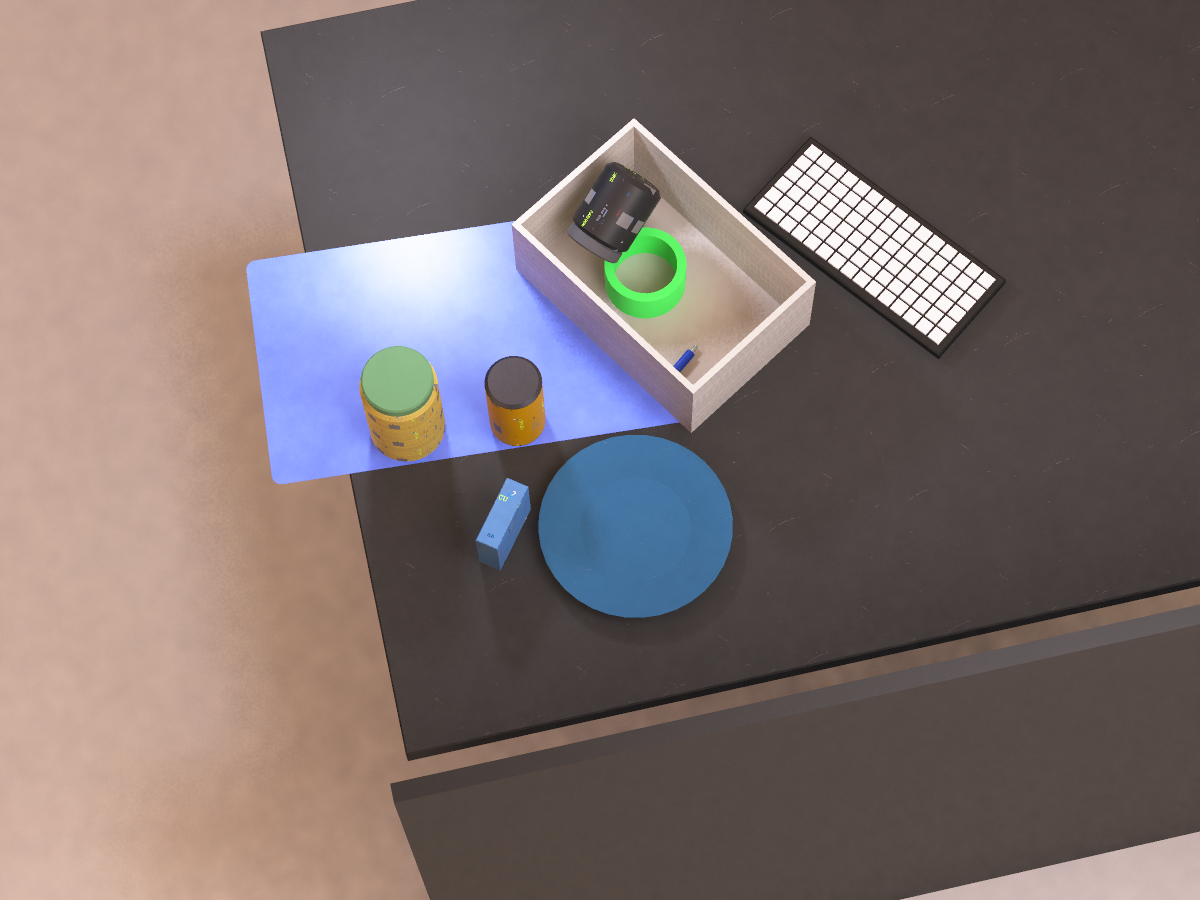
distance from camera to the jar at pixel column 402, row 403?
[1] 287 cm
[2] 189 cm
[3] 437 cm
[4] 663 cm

1

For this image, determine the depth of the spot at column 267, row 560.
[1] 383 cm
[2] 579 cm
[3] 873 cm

1

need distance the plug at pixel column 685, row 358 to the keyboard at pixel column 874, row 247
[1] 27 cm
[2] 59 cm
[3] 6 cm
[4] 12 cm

1

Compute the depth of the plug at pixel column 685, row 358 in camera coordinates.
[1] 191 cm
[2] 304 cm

2

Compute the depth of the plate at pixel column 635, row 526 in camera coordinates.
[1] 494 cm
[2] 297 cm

2

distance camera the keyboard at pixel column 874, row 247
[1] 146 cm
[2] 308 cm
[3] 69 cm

2

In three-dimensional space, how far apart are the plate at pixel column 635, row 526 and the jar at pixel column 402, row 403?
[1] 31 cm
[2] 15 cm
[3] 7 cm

1

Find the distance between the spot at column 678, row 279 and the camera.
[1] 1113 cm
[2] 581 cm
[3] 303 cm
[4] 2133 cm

3

